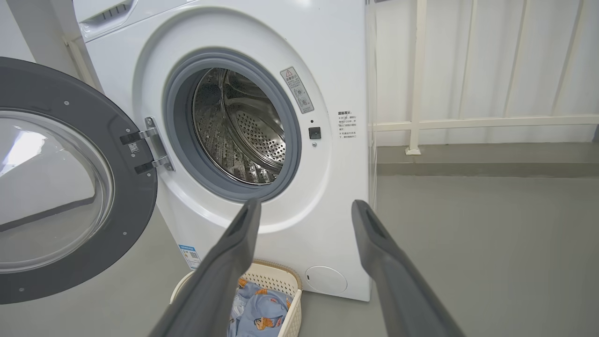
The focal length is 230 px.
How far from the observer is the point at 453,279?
0.592 meters

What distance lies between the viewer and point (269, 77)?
0.403m

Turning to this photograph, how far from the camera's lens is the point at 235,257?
73mm

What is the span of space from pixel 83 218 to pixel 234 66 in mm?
438

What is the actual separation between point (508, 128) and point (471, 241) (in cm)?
74.3

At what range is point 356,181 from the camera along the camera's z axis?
414 mm

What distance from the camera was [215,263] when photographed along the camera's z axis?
6.8cm

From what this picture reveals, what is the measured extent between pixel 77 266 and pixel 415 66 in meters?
1.295

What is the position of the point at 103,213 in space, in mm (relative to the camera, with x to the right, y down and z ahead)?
(-415, 99, 478)

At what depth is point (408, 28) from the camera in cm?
98.0

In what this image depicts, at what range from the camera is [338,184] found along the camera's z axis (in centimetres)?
42.8

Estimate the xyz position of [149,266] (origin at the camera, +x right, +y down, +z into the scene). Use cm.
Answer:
(-53.8, 35.7, 81.7)

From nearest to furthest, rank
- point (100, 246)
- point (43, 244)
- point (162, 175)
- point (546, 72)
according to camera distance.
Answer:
point (43, 244) → point (100, 246) → point (162, 175) → point (546, 72)

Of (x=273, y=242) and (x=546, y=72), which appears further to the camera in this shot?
(x=546, y=72)

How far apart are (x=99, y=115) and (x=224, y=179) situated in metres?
0.290

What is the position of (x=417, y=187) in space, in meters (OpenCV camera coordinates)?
(0.537, 0.092, 1.032)

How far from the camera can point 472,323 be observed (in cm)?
48.6

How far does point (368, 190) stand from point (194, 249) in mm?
549

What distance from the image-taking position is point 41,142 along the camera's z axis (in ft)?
1.272

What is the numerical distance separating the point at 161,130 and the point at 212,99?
0.253 meters

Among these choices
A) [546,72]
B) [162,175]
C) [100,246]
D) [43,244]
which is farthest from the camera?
[546,72]

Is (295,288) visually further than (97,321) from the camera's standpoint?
No
